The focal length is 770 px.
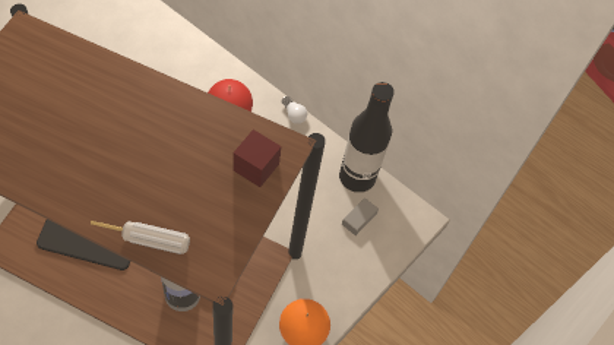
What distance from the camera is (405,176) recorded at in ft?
5.871

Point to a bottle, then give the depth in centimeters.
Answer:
[367, 141], 113.6 centimeters

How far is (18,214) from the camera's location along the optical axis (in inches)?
46.24

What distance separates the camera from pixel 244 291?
3.760 ft

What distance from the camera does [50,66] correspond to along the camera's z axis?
0.941 m

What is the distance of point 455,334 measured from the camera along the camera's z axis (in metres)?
2.074

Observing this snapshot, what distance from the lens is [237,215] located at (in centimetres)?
86.0

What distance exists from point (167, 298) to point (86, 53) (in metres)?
0.370

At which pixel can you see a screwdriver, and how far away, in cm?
[152,236], 81.4 cm

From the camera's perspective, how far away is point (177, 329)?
3.628 ft

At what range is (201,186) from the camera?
0.875 m

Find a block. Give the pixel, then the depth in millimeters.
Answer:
(360, 217), 1214 millimeters

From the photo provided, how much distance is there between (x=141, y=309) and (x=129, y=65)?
14.70 inches

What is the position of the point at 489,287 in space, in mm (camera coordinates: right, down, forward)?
(491, 313, 2153)

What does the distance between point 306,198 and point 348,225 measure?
20.9 centimetres

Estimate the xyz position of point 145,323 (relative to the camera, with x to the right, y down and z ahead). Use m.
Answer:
(-0.235, 0.221, 1.105)
